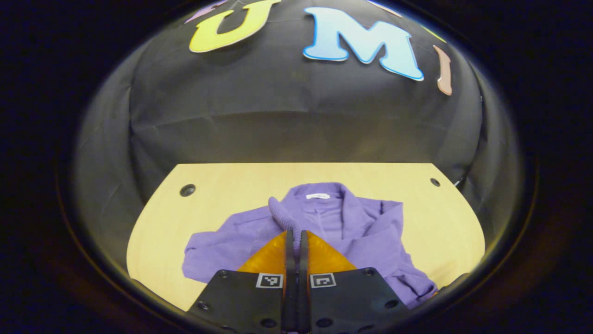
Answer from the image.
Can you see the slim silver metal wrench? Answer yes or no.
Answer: No
Report the depth value at the wooden table seen at (222, 186). Report lengths in millimeters. Number only. Not visible? Then just say "none".
Answer: 371
Do you see a purple garment anywhere? Answer yes or no.
Answer: Yes
What is the true 3D distance from pixel (177, 144) to pixel (303, 138)? Report lengths in millimeters. Number only.
Answer: 539
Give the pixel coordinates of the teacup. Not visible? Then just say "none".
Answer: none
